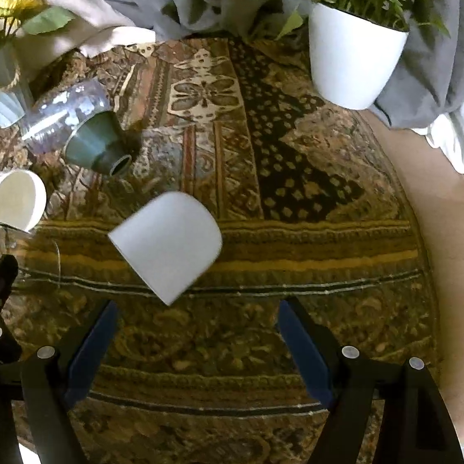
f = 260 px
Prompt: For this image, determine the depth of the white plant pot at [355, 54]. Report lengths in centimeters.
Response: 20.5

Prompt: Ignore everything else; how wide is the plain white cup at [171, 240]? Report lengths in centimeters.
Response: 6.3

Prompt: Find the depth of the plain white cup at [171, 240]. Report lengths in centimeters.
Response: 16.3

